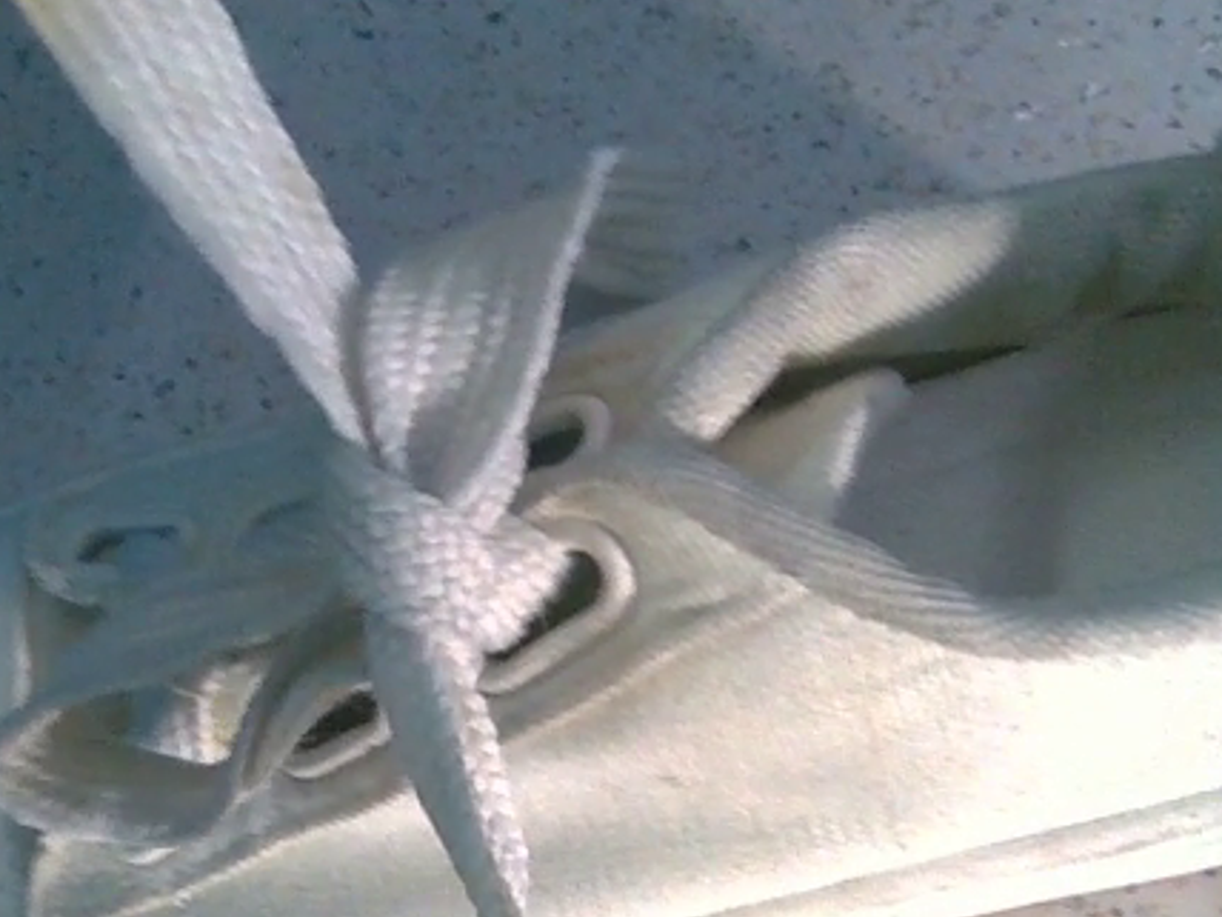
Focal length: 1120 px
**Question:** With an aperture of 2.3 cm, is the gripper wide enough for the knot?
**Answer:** Yes

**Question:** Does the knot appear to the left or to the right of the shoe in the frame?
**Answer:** Left

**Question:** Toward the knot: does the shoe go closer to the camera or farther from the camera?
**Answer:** Closer

